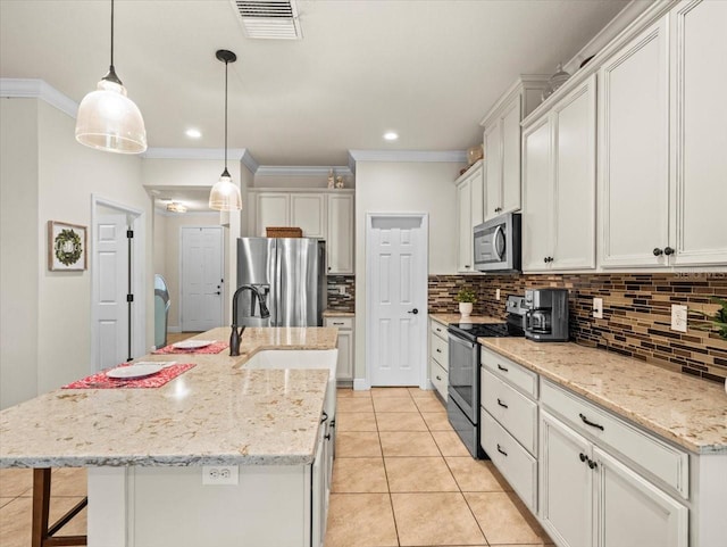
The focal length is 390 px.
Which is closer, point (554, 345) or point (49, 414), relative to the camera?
point (49, 414)

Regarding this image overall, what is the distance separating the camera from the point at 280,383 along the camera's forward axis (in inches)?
59.7

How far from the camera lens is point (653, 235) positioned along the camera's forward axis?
59.9 inches

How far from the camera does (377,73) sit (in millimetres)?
2688

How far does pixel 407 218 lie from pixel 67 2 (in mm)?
3356

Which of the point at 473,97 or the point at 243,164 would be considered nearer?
the point at 473,97

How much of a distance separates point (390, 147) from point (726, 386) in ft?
11.7

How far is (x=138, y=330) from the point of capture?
438 centimetres

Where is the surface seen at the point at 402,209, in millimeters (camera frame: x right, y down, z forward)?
(447, -726, 4426)

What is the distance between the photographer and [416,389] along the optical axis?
4.45 meters

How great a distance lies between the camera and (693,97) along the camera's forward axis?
1331 millimetres

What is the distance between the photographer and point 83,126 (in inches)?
56.1

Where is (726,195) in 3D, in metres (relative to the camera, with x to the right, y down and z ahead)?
(1.13, -0.24, 1.21)

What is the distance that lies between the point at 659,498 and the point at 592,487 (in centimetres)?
34

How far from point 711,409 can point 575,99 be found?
157 centimetres

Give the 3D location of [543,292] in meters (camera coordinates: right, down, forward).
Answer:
(1.14, 0.12, 2.47)

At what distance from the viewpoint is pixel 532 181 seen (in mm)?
2551

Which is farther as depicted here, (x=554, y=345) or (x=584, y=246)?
(x=554, y=345)

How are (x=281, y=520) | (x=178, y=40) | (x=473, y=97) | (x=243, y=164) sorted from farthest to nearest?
(x=243, y=164) → (x=473, y=97) → (x=178, y=40) → (x=281, y=520)

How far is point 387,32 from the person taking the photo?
2.24 meters

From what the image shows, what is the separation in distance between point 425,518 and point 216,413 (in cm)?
150

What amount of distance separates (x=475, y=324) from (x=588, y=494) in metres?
1.93

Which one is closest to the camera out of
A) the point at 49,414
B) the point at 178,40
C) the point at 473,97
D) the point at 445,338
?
the point at 49,414
